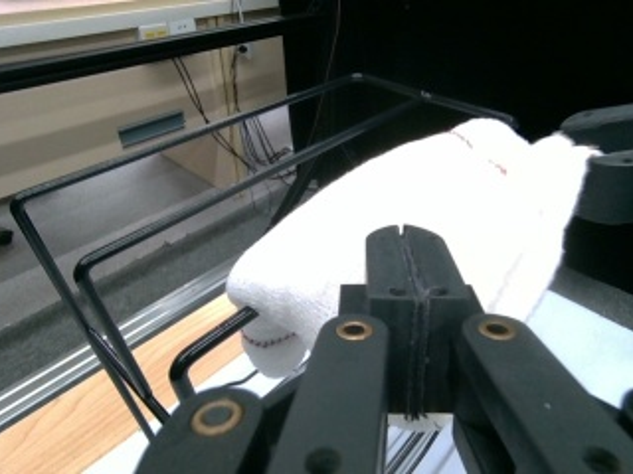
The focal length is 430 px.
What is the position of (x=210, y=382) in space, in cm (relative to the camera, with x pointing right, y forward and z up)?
(-9.5, 40.1, -13.3)

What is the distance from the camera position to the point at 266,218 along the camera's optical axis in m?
1.661

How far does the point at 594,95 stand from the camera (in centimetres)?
99.3

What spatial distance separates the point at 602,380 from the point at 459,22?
3.551 ft

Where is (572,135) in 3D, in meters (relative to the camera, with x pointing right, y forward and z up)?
(0.094, 0.150, 0.038)

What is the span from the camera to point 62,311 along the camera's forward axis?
1311 mm

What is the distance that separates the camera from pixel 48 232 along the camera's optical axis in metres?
1.597

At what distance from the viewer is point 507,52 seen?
110.5 centimetres

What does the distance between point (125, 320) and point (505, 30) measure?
1.316 metres

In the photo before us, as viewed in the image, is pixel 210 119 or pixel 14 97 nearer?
pixel 14 97

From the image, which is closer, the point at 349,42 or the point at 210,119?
the point at 349,42

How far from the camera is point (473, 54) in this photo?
3.852 ft

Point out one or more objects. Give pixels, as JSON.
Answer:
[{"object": "cloth", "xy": [432, 216]}]

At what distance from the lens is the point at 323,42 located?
1258 mm

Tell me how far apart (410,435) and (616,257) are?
121.5 cm

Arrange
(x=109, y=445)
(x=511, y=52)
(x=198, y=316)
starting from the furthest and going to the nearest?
1. (x=511, y=52)
2. (x=198, y=316)
3. (x=109, y=445)

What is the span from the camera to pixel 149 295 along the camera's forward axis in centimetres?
135.9

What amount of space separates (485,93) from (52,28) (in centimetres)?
111.5
